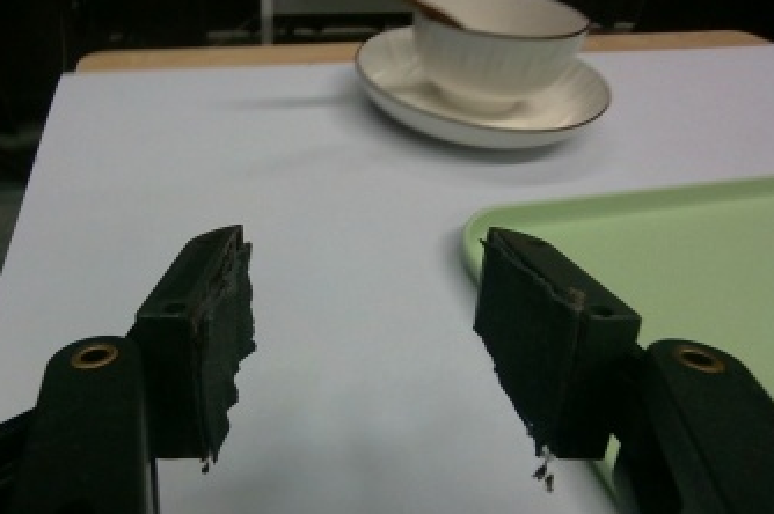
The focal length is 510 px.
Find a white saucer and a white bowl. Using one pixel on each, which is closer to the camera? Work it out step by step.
White saucer: pixel (550, 116), depth ≈ 36.1 cm
White bowl: pixel (497, 59), depth ≈ 31.1 cm
Compare the depths: 31.1 < 36.1
Closer to the camera: white bowl
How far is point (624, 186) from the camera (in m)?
0.320
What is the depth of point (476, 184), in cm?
31.2
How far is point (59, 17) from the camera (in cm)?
124.3
